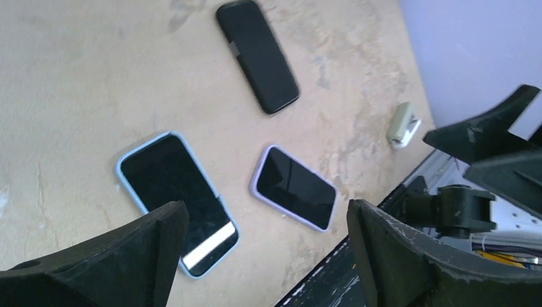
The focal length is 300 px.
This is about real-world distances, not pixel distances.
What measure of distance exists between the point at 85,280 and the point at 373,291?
0.095 metres

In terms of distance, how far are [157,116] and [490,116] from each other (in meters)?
0.355

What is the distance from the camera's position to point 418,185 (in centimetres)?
62.8

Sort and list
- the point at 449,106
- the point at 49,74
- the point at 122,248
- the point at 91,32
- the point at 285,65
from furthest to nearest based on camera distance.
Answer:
1. the point at 449,106
2. the point at 285,65
3. the point at 91,32
4. the point at 49,74
5. the point at 122,248

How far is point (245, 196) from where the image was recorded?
376mm

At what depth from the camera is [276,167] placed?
396 mm

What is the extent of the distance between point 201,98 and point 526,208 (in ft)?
1.093

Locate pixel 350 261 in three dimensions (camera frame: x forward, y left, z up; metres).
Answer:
(0.478, -0.131, -0.177)

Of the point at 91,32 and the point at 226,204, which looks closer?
the point at 91,32

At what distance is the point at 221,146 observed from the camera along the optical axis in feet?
1.193

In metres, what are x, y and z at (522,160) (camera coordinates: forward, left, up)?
(0.219, -0.195, -0.005)

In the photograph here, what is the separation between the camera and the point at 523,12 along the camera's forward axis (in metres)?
0.550

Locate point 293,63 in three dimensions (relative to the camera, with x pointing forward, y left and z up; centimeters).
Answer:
(45.1, -3.4, 13.6)

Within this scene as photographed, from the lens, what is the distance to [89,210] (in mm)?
275

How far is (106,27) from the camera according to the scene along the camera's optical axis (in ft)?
0.986

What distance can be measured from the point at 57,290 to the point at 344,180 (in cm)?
46.2

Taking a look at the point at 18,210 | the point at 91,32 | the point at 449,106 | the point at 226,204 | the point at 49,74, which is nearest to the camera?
the point at 18,210

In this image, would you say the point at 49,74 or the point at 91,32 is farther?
the point at 91,32

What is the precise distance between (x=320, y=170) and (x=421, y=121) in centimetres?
37.3

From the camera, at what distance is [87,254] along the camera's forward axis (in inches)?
3.17

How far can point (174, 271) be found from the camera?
0.131 m

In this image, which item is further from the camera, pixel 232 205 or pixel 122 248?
pixel 232 205

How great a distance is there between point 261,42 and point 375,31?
32.3cm
